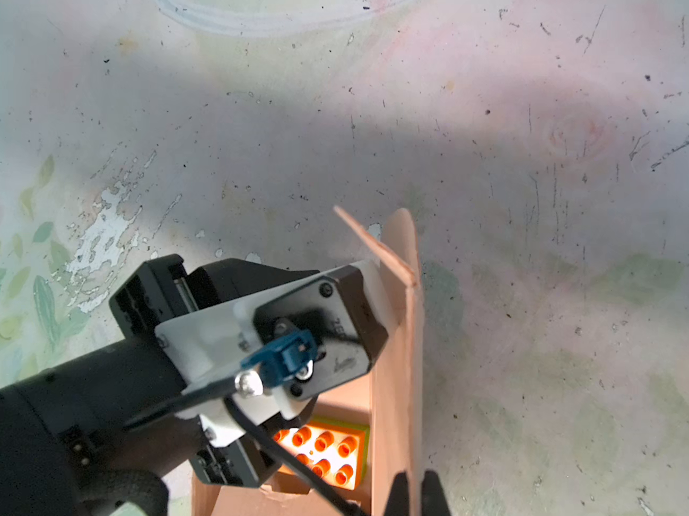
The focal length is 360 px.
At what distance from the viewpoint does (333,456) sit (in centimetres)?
23.1

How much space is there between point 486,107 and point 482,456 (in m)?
0.214

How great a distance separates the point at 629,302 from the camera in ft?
0.602

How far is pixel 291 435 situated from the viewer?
9.54 inches

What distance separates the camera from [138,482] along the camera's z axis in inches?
5.26

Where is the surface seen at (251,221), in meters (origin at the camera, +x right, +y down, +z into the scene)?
(-0.068, -0.025, 0.300)

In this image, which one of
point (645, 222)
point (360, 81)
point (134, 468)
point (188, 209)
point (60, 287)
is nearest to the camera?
point (134, 468)

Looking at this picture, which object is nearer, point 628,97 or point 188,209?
point 628,97

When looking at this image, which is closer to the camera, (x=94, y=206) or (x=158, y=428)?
(x=158, y=428)

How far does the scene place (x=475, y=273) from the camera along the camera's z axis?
22.3cm

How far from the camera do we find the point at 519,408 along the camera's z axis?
7.95 inches

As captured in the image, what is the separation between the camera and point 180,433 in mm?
152

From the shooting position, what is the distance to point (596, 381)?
186 mm

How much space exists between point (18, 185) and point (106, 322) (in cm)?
16.8

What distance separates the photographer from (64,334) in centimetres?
36.8

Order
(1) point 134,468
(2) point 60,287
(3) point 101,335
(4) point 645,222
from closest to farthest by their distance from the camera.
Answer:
(1) point 134,468
(4) point 645,222
(3) point 101,335
(2) point 60,287

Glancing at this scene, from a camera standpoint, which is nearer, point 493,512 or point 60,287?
point 493,512

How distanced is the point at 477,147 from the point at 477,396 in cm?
15.3

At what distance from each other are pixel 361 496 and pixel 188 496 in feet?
0.494

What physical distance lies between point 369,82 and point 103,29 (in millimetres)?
271

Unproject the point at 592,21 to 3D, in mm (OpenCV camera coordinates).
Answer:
(157, -141, 213)

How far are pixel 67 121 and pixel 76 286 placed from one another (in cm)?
14.5

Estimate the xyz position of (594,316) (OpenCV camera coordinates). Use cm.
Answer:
(15.1, 3.3, 19.1)
